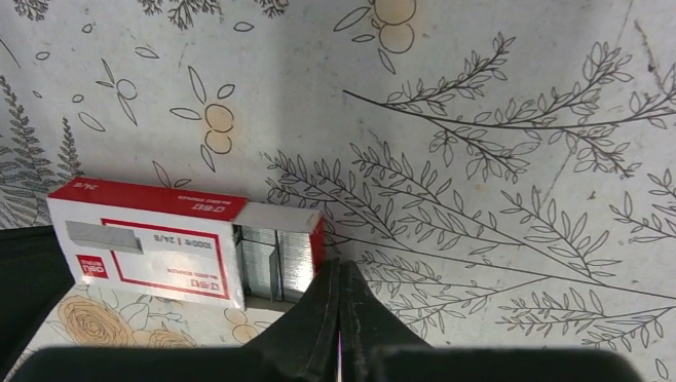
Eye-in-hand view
Query: Using depth, how far is the spot at pixel [537, 188] from the spot at pixel [271, 344] (cm)?
Result: 8.4
Query: The spot at pixel [269, 201] nearer to the lens than the spot at pixel [271, 344]?
Result: No
Query: dist the spot at pixel [269, 201] to the spot at pixel [322, 17] (cm)?
Result: 5.9
Query: Which sits closer to the camera, the spot at pixel [58, 185] or the spot at pixel [255, 67], in this frame?
Result: spot at pixel [255, 67]
Query: What is the true 3D distance from the spot at pixel [58, 185] to the spot at pixel [82, 245] (cm)?
Result: 3.0
Query: How far into the scene is the spot at pixel [82, 245], counting from the camera (cm)?
Result: 15.4
Query: Tell me the distance between the camera and the spot at pixel [322, 17]. (in cm)
Result: 11.6
Query: Need depth of the spot at pixel [537, 188] from the camera. (in cm)
Result: 12.1
